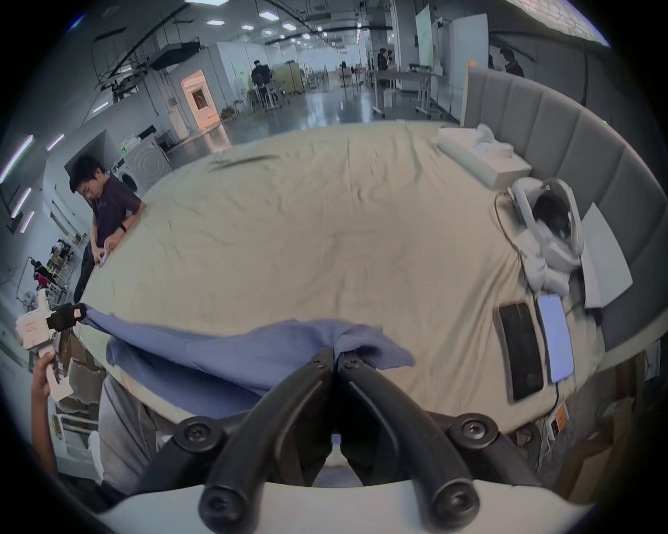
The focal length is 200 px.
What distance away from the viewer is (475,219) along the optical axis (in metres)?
0.351

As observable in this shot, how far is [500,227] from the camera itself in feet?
1.085

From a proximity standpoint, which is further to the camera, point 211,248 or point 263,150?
point 263,150

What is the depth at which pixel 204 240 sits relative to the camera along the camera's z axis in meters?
0.425

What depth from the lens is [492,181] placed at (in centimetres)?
39.4

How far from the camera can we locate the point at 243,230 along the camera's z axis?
1.379 feet

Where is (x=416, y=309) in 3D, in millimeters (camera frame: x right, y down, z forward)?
(121, 62, 270)

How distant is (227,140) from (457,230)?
13.698ft

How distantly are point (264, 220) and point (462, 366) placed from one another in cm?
46.8

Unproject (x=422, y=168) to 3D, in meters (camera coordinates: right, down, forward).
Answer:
(0.250, -0.277, 0.476)

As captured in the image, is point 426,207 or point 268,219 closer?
point 426,207

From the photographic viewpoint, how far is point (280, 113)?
10.974ft

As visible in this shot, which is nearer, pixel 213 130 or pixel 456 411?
pixel 456 411

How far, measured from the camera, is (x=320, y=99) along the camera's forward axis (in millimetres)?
3647

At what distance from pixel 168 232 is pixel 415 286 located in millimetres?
705

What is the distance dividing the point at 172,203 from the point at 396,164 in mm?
857

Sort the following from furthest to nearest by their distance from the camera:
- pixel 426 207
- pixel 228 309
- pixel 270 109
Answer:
1. pixel 270 109
2. pixel 426 207
3. pixel 228 309

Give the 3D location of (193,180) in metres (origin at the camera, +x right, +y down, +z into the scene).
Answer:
(-0.637, -0.397, 0.700)

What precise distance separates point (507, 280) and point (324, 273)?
13.10 inches

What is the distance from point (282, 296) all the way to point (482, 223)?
0.429 meters

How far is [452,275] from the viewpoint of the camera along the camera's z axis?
291 mm

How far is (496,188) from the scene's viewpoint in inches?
15.82

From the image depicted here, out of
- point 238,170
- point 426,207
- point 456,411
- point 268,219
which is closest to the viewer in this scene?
point 456,411
